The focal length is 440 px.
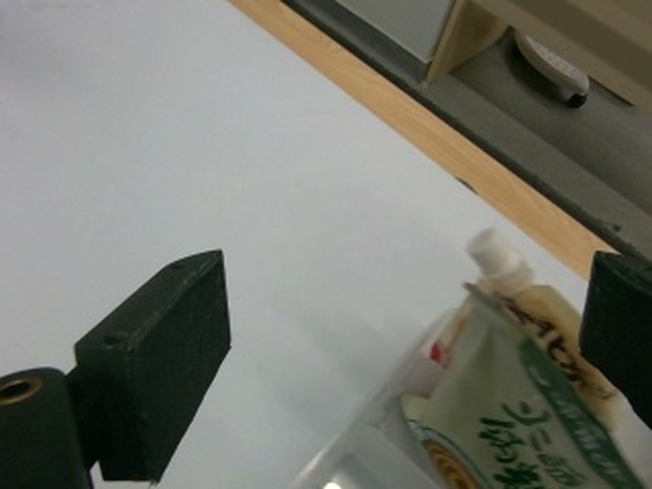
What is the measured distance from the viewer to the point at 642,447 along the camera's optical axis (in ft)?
0.789

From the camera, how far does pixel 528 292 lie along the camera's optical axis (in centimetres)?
18.5

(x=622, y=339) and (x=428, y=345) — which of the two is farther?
(x=428, y=345)

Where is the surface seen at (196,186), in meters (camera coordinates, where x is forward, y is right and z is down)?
(0.373, -0.105, -0.048)

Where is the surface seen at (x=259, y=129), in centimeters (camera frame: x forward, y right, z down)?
(42.3, -6.1, -10.8)

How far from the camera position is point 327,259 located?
35.3 cm

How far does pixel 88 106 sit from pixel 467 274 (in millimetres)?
359

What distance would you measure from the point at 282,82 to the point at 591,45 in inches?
44.93

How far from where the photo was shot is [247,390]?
0.947ft

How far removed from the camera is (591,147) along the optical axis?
1.557 metres

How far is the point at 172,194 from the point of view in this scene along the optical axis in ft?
1.193

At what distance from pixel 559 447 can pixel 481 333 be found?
56 millimetres

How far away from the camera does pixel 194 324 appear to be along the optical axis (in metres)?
0.084

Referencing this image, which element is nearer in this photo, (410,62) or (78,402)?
(78,402)

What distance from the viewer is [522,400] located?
7.40 inches

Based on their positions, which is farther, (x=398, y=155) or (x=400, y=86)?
(x=400, y=86)

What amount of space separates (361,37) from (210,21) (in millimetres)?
1273

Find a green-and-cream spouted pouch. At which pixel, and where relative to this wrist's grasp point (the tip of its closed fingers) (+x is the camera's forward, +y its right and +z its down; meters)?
(506,408), offset (0.087, 0.065, 0.070)
